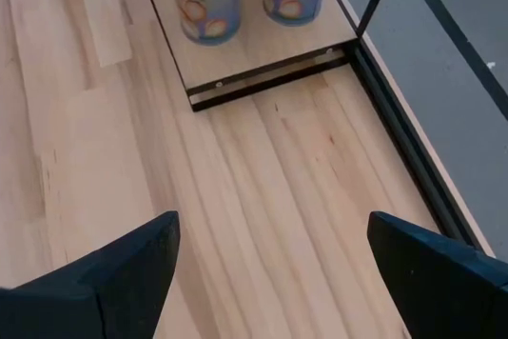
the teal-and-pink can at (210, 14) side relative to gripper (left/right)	left
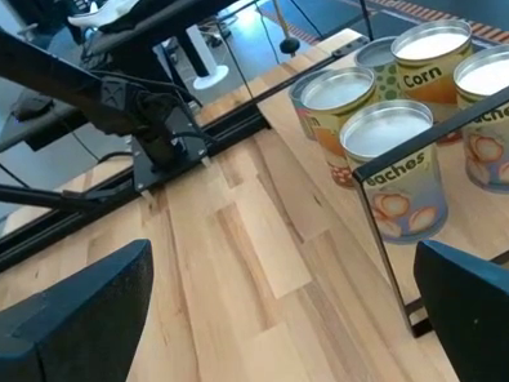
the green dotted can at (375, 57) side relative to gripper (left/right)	right
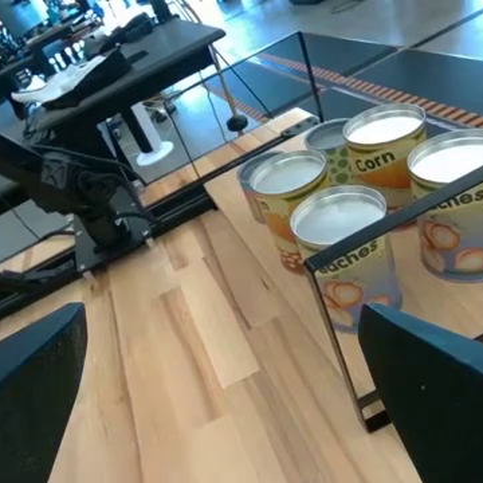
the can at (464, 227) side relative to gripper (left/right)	right
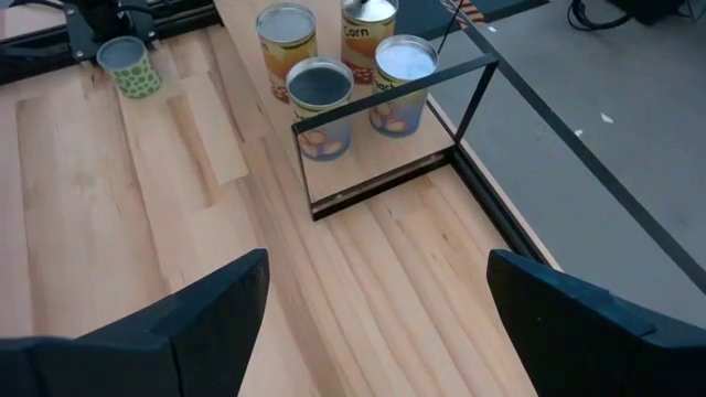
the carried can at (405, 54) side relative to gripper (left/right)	right
